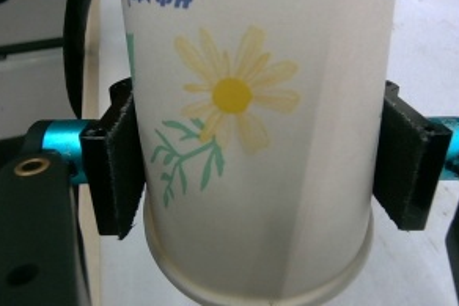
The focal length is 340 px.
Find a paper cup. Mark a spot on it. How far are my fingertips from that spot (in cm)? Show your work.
Where the fingertips would meet: at (249, 137), depth ≈ 11.2 cm
Paper cup: at (258, 5), depth ≈ 6.0 cm
Ahead = object depth - fingertip depth = 6.0 - 11.2 = -5.2 cm
Right of the fingertips ≈ -0.3 cm
Down from the fingertips ≈ -2.6 cm
Distance = √(ahead² + right² + down²) = √((-5.2)² + (-0.3)² + (-2.6)²) = 5.8 cm
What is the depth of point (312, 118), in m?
0.069
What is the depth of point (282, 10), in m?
0.060
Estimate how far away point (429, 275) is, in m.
0.161
